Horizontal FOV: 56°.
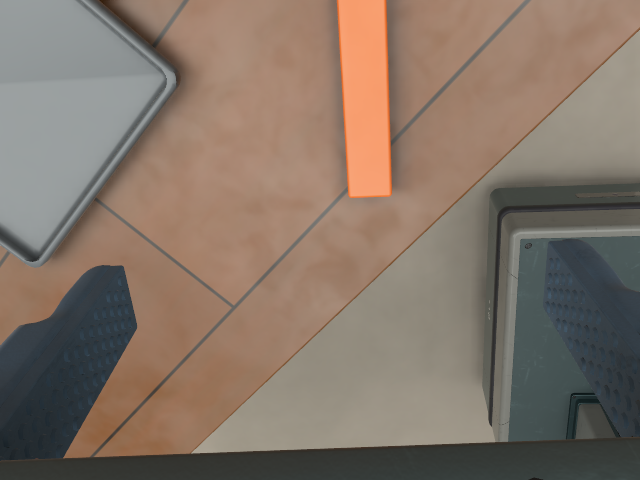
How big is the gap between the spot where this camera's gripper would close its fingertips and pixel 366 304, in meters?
1.229

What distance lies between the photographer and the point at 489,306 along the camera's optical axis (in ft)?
4.104

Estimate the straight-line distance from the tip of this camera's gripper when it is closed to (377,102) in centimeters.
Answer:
19.7

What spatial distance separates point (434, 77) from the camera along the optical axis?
34.2 centimetres

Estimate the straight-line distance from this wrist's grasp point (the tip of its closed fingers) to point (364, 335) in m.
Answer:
1.271

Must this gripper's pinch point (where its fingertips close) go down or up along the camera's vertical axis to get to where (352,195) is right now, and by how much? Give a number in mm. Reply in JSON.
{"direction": "up", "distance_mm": 39}

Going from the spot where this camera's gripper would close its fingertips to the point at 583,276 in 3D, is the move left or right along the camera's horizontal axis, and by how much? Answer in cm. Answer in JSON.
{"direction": "right", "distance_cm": 5.6}

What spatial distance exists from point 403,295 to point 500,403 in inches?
12.51

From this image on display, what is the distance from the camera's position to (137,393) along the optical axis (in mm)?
453

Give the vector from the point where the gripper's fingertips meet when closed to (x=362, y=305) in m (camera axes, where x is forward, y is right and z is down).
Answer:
(1.219, 0.093, 0.137)

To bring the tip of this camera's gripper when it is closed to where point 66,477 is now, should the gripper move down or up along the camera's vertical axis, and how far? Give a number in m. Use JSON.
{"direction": "down", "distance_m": 0.017}

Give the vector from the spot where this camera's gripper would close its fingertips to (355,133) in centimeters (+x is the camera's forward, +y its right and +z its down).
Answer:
(18.2, 1.6, -7.3)

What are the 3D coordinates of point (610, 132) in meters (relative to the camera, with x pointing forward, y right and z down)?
(1.176, 0.563, -0.208)

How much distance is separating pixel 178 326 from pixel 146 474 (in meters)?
0.362

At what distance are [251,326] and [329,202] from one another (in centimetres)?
10.7

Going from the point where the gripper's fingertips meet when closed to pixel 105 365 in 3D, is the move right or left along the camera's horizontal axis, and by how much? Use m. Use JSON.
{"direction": "left", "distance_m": 0.056}

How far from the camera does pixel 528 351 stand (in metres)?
1.099

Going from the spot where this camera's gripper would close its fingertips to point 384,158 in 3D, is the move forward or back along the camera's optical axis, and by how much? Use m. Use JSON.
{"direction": "forward", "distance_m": 0.186}

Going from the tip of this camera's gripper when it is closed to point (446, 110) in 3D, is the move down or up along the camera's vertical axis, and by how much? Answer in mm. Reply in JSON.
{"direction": "up", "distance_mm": 86}

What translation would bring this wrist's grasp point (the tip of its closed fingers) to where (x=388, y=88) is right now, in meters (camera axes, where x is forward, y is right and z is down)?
(0.172, 0.034, -0.096)
